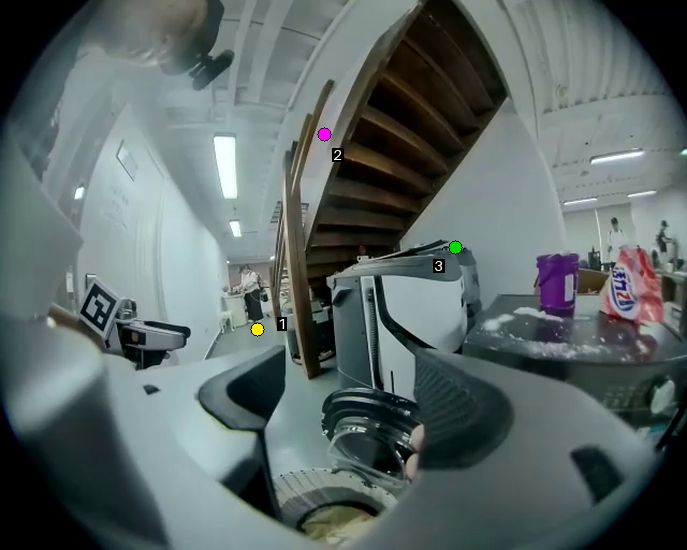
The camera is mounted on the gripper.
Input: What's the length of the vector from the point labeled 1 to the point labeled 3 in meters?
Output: 3.69 m.
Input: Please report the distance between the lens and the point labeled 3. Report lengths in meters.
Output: 1.44 m.
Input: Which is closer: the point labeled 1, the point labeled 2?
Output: The point labeled 2.
